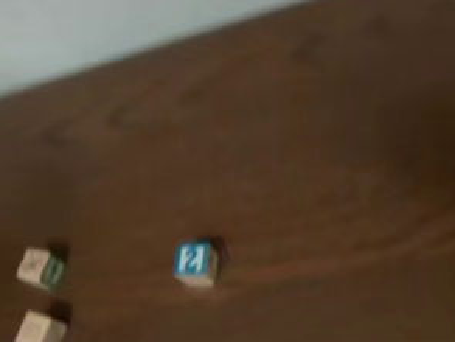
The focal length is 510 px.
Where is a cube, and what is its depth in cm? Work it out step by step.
Location: (41, 268)
Edge pixels: (22, 260), (60, 277)
Apparent size = sqrt((60 - 22)^2 + (277 - 260)^2) = 42 px
Actual size: about 4.2 cm
Distance from the camera = focal length * actual size / apparent size = 510 * 4.2 / 42 = 51.0 cm
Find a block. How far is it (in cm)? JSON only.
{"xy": [41, 330], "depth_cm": 46.4}
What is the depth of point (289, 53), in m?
0.590
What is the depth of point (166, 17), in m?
0.671
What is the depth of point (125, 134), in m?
0.606
